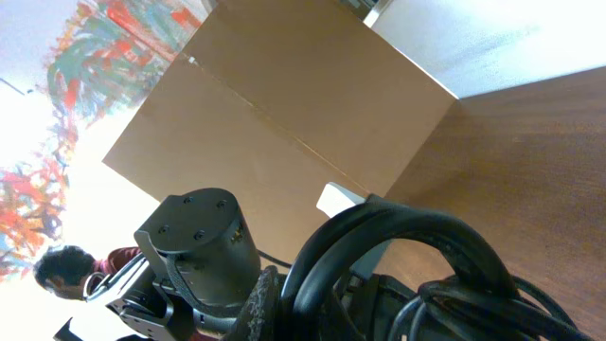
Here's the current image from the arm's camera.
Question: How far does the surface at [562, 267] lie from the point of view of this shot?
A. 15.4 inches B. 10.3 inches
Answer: A

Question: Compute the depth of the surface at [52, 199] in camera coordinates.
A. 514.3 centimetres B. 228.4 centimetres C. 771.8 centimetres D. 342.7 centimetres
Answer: B

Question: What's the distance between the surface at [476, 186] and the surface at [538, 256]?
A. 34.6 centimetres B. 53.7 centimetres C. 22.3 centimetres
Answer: C

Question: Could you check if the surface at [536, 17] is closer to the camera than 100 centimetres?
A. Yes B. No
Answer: A

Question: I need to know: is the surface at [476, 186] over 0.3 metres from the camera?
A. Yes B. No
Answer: A

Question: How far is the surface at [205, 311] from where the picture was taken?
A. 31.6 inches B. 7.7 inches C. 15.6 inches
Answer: B

